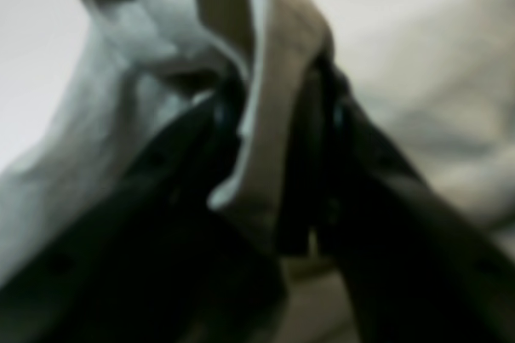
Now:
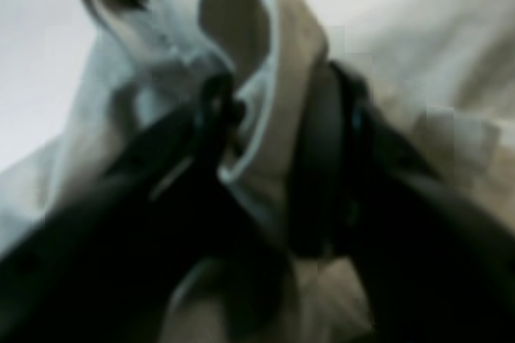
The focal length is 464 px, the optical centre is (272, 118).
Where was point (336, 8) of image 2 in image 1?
out of view
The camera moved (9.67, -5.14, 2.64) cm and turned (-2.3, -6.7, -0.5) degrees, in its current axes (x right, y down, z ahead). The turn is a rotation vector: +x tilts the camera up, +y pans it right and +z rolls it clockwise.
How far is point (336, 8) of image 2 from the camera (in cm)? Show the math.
In image 1: out of view, so can't triangulate
Depth ≈ 21.4 cm
